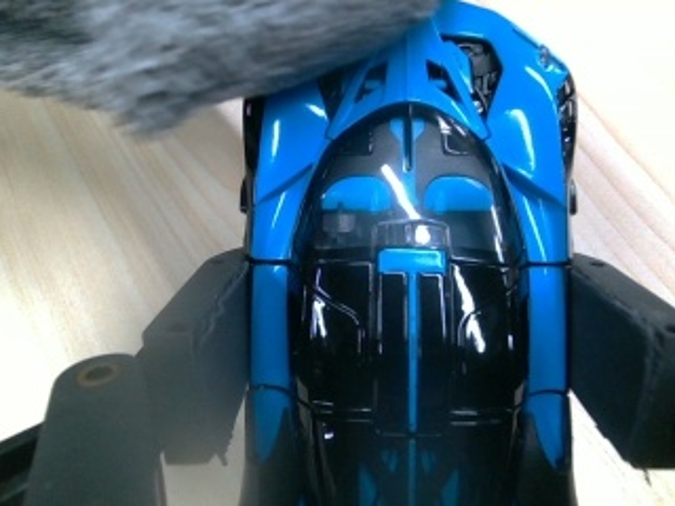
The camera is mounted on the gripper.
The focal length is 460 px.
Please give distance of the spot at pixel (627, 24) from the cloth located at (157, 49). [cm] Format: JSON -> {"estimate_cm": 19.5}
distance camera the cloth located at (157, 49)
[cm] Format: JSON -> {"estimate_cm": 9.2}
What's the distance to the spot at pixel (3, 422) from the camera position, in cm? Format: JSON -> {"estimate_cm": 15.4}
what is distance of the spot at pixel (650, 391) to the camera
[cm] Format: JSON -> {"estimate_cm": 6.2}
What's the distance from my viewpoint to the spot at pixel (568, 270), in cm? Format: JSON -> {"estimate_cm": 8.1}
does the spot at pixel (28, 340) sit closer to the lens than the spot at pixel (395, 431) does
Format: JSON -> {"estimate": false}
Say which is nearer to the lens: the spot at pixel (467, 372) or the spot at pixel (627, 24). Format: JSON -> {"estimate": "spot at pixel (467, 372)"}
